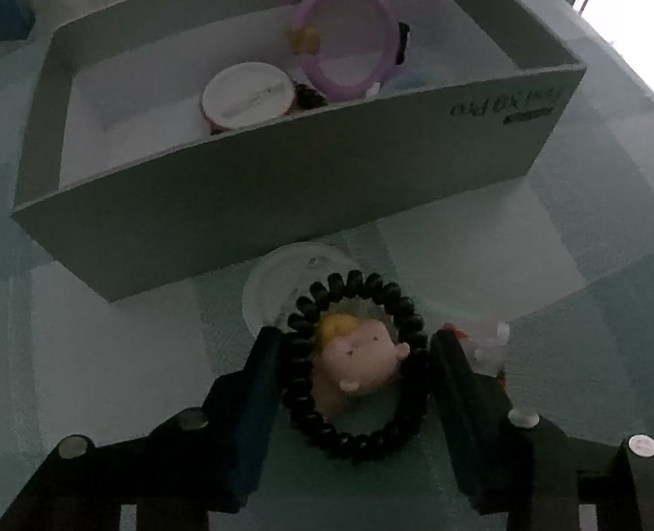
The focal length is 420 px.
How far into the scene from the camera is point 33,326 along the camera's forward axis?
0.133 meters

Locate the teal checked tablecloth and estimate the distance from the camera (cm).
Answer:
(593, 293), 13.9 cm

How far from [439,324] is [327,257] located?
0.148ft

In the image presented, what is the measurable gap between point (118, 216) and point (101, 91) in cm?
9.4

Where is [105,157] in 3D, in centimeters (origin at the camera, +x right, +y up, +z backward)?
(-10.0, 4.7, -16.3)

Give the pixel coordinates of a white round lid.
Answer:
[249, 97]

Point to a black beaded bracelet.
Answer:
(356, 365)

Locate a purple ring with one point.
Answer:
(345,39)

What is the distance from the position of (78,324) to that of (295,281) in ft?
0.277

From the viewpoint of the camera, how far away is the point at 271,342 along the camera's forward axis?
0.360 ft

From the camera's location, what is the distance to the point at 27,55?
205mm

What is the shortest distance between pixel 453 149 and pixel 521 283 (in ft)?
0.185

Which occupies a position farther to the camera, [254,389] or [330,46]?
[330,46]

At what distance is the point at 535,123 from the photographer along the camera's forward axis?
12.7 cm

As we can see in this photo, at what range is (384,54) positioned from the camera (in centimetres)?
16.9

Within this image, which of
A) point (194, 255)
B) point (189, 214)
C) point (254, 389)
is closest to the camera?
point (254, 389)

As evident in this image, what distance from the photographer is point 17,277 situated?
0.141 m

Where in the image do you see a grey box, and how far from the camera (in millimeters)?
[290, 186], 116 millimeters

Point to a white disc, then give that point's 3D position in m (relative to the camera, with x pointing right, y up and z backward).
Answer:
[283,282], at (-0.015, -0.006, -0.141)

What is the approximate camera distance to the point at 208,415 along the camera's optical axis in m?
0.082

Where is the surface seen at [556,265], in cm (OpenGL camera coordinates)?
(8.9, -0.1, -14.4)

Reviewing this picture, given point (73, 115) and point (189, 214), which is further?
point (73, 115)

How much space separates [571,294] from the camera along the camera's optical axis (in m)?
0.139
